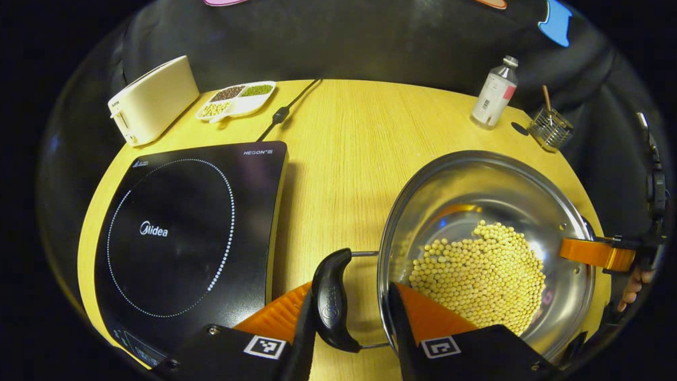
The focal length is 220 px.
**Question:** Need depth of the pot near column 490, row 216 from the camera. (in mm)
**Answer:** About 199 mm

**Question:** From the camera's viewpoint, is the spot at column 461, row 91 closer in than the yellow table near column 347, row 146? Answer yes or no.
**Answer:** No

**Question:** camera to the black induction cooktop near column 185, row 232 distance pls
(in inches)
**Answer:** About 6.1 in

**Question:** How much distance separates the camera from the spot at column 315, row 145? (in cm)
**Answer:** About 28.7 cm

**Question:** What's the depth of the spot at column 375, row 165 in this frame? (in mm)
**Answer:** About 264 mm

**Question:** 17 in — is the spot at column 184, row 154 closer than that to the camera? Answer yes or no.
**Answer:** Yes

